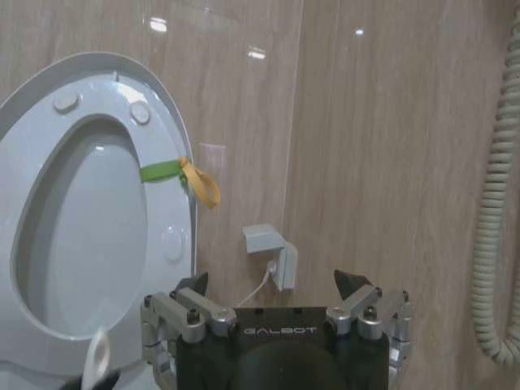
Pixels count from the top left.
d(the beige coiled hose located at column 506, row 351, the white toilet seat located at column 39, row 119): 700 mm
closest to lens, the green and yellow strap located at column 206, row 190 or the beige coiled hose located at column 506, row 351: The beige coiled hose
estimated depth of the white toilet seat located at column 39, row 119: 468 mm
